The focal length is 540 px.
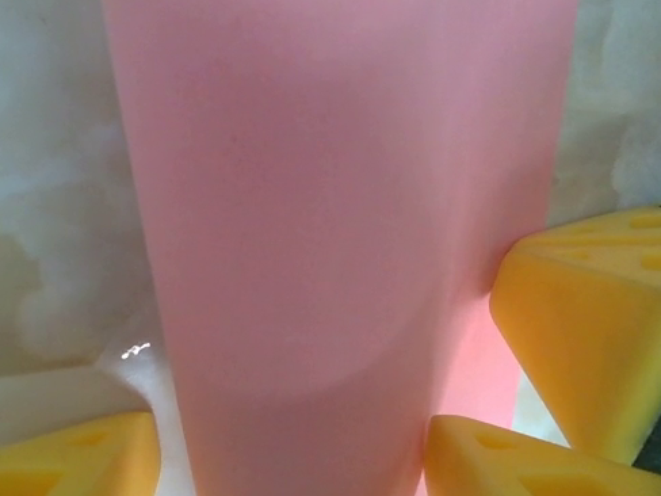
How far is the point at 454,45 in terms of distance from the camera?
3.39 inches

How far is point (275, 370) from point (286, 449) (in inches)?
0.69

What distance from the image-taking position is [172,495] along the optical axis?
3.90 inches

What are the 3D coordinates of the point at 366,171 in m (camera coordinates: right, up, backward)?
(0.006, 0.012, -0.085)

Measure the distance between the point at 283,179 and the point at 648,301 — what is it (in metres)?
0.053

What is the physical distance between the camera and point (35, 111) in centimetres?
6.4

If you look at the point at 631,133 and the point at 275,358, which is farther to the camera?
the point at 631,133

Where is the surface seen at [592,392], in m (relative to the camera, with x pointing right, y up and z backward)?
(0.040, -0.022, -0.084)

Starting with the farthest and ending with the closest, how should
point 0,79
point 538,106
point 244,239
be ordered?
1. point 538,106
2. point 244,239
3. point 0,79

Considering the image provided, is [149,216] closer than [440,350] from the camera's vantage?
Yes

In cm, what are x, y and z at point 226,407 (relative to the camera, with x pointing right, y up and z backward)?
(-1.8, -2.8, -9.3)

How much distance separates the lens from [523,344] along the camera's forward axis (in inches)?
3.98

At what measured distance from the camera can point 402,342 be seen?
10.0 centimetres

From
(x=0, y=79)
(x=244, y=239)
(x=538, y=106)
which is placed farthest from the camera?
(x=538, y=106)

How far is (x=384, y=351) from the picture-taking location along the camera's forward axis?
9.8cm

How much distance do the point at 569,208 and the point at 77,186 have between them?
0.098 metres

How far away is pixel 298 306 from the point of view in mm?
89

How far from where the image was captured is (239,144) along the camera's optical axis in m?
0.076

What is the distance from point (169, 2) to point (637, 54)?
9.2 centimetres

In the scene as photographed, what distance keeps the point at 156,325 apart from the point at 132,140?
30 millimetres

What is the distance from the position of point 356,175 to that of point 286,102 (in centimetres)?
1.7

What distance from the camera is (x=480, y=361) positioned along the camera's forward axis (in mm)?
121
